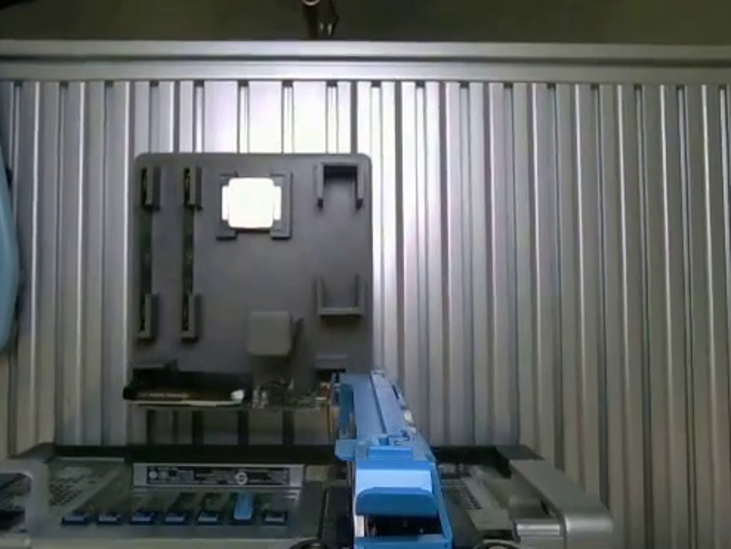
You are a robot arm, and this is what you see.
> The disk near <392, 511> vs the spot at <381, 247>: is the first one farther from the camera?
no
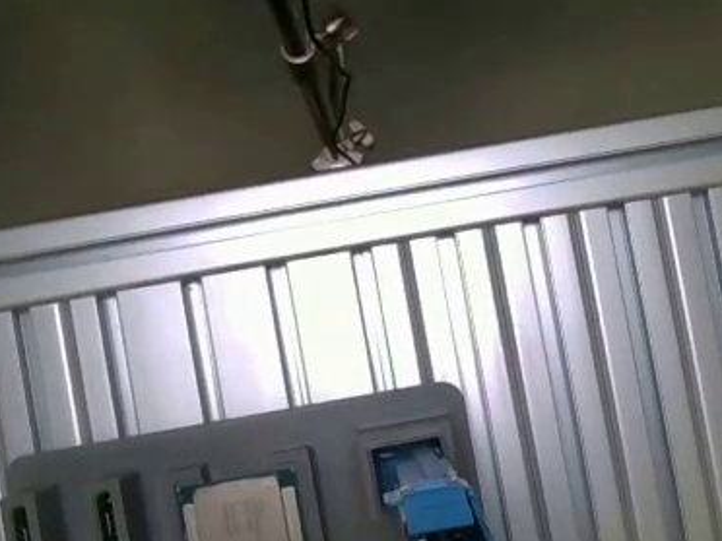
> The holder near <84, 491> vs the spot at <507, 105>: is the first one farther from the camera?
no
